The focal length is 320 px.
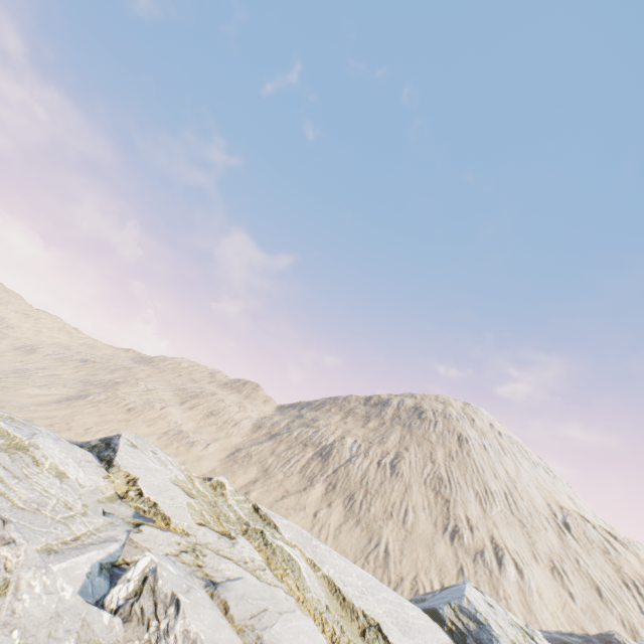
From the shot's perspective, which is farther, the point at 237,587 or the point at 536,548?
the point at 536,548

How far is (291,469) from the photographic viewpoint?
59.2 metres

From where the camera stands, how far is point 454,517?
50.4 m

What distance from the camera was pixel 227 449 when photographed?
66875 mm

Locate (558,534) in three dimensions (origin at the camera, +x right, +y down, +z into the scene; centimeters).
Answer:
(3917, 3517, 5322)

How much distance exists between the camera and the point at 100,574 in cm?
917

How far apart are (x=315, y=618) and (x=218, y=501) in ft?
22.1

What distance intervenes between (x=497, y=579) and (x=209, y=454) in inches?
1951

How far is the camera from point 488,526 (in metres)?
50.1

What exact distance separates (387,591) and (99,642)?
16.0 metres

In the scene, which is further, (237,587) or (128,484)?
(128,484)

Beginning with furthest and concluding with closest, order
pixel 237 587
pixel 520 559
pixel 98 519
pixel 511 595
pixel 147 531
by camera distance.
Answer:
pixel 520 559
pixel 511 595
pixel 147 531
pixel 98 519
pixel 237 587

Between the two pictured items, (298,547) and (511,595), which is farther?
(511,595)

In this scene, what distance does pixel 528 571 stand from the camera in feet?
143

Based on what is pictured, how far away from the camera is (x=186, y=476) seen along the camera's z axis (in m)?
17.1

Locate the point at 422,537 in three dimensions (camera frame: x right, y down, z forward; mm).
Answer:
(14255, 30730, 45844)

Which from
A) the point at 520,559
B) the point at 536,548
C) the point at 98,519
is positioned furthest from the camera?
the point at 536,548

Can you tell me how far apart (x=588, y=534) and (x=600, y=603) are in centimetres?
1591

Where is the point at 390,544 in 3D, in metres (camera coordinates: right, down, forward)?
(9.34, 30.20, 43.62)

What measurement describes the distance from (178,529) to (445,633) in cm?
1586

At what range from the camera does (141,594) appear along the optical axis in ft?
23.9

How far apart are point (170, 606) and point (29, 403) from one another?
263ft

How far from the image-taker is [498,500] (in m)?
57.0
